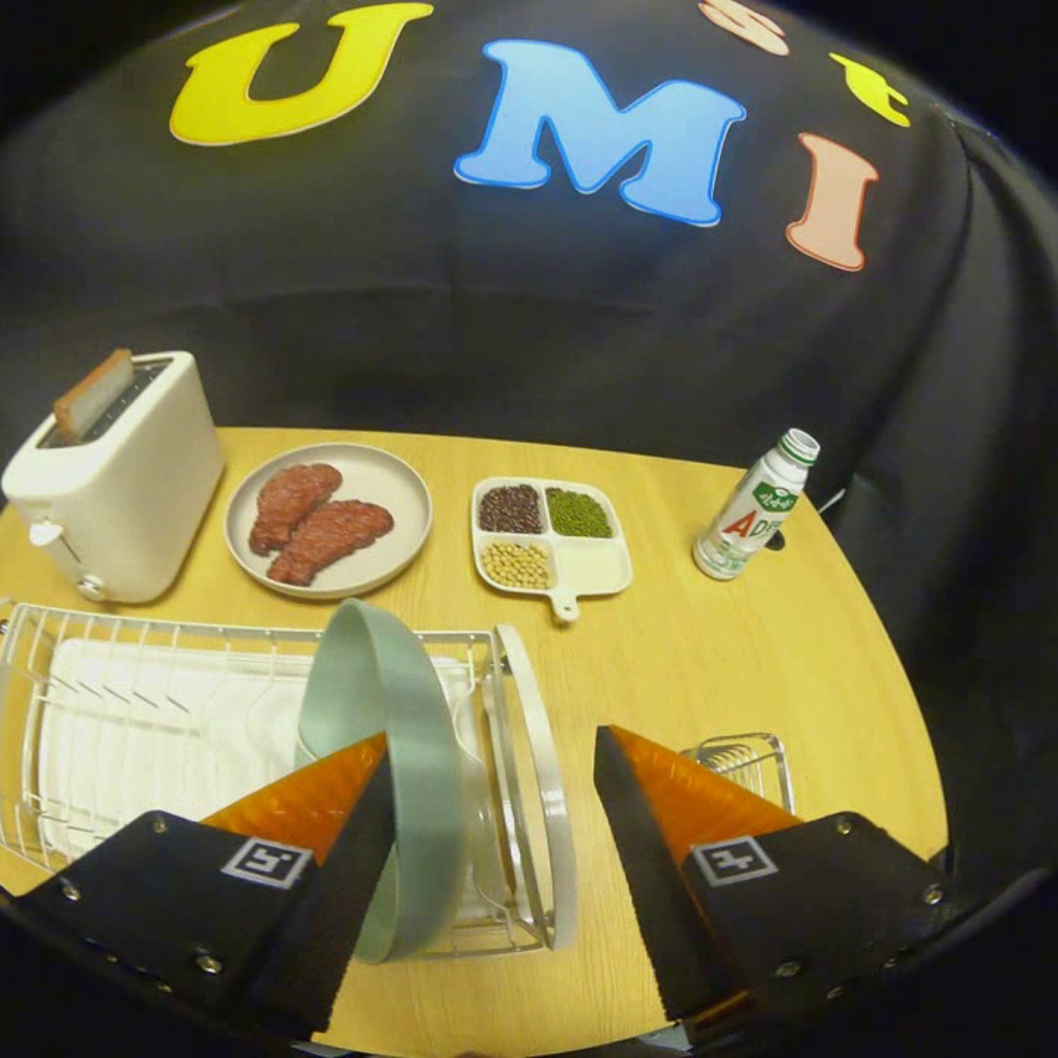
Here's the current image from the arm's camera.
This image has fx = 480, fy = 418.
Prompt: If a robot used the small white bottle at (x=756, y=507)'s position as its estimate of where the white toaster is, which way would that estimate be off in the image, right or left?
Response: Right.

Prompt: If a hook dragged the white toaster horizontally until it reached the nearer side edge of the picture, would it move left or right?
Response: Left.

